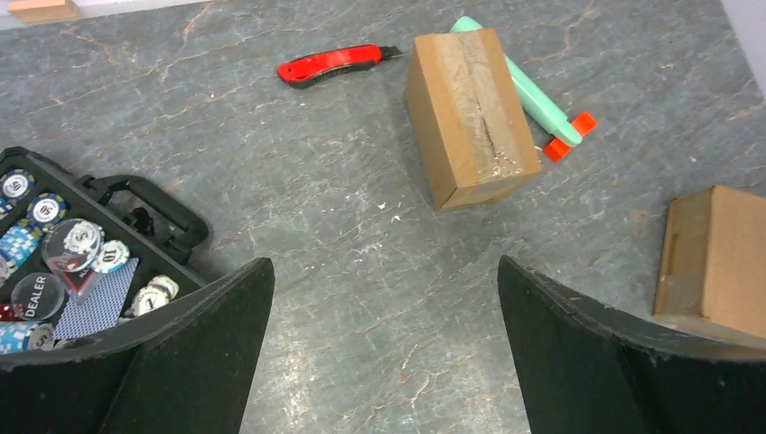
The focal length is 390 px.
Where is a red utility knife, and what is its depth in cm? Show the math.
Location: (317, 67)
Opposite edges: (282, 79), (391, 46)
Apparent span = √((391 - 282)² + (79 - 46)²) = 114 px
Actual span ≈ 15.9 cm
Depth = focal length × actual span / apparent span = 390 × 15.9 / 114 = 54.4 cm
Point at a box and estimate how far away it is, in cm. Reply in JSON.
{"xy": [711, 288], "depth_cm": 43.6}
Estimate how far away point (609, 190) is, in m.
0.54
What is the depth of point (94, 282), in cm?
41.1
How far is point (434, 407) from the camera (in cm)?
46.6
